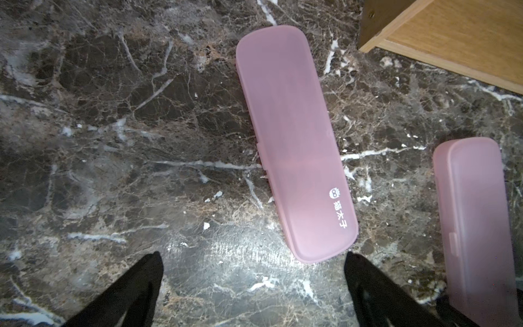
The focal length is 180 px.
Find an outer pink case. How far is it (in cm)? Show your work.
Location: (298, 152)
Edges: (264, 28), (327, 258)
Span in the image = √((327 − 264)² + (258 − 28)²) = 238 px
Actual span ≈ 22.0 cm
Depth = focal length × actual span / span in the image = 180 × 22.0 / 238 = 16.6 cm
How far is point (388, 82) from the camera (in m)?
0.212
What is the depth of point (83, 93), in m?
0.164
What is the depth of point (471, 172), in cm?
20.8
